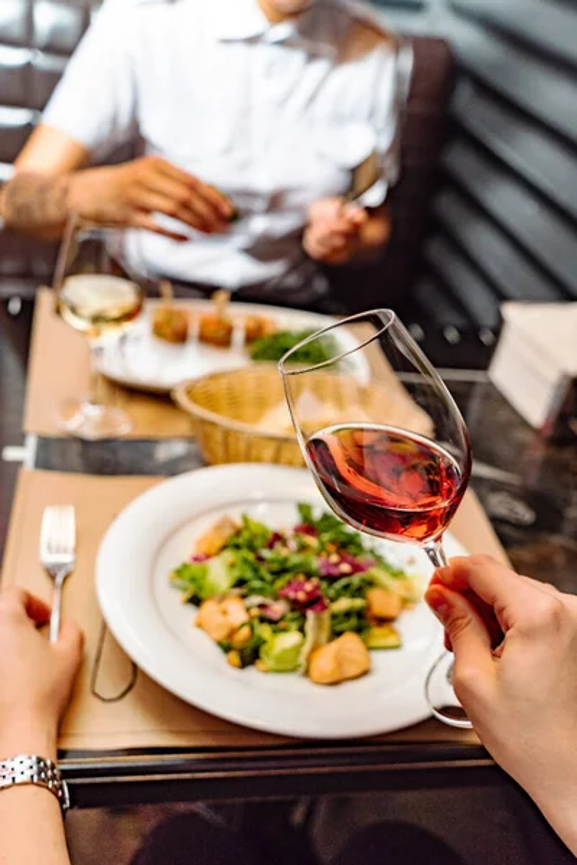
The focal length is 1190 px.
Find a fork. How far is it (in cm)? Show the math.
Position in the image: (58, 555)
Edge pixels: (55, 642), (59, 508)
Size in pixels = sqrt((59 - 55)^2 + (642 - 508)^2) = 134 px
Actual size: about 9.8 cm
Distance from the camera = focal length * actual size / size in pixels = 1190 * 9.8 / 134 = 87.0 cm
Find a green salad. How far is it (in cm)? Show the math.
Position in the image: (294, 594)
Edge pixels: (170, 574), (398, 614)
Size in pixels = sqrt((398 - 170)^2 + (614 - 574)^2) = 231 px
Actual size: about 16.3 cm
Distance from the camera = focal length * actual size / size in pixels = 1190 * 16.3 / 231 = 84.0 cm
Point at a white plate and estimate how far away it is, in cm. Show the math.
Position in the image: (201, 658)
Edge pixels: (111, 525), (423, 718)
Size in pixels = sqrt((423 - 111)^2 + (718 - 525)^2) = 367 px
Actual size: about 24.8 cm
Distance from the camera = focal length * actual size / size in pixels = 1190 * 24.8 / 367 = 80.4 cm
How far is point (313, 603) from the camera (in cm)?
83.0
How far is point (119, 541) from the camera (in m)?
0.856
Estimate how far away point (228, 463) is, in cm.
99.3
